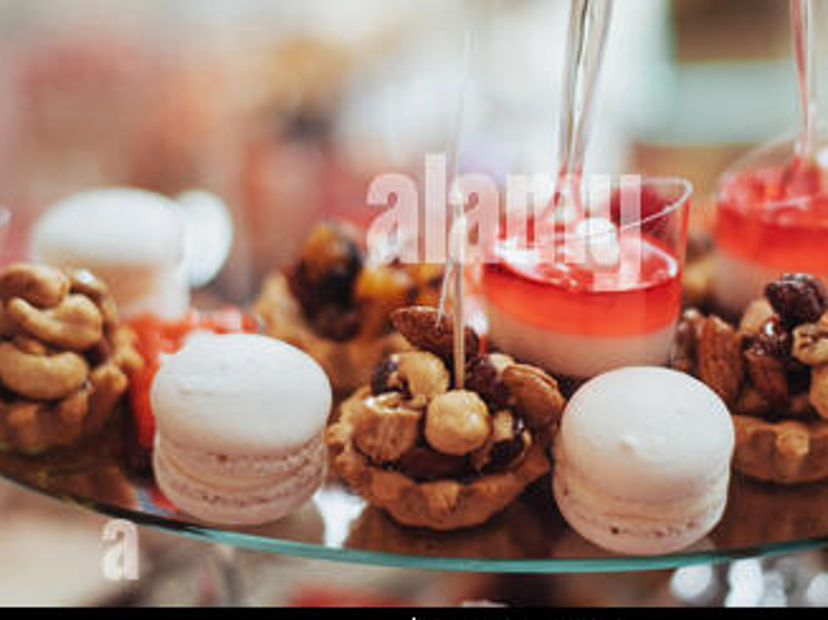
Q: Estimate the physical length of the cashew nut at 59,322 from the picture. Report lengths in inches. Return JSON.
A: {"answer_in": 0.8}
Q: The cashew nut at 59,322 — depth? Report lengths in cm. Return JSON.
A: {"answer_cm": 38.5}
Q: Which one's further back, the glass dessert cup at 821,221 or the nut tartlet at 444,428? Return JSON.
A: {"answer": "glass dessert cup"}
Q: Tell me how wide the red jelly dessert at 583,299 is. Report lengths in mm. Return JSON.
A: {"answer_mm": 44}
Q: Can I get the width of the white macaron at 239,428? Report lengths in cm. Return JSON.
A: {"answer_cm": 4.1}
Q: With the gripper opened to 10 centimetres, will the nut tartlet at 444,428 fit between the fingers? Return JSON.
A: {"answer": true}
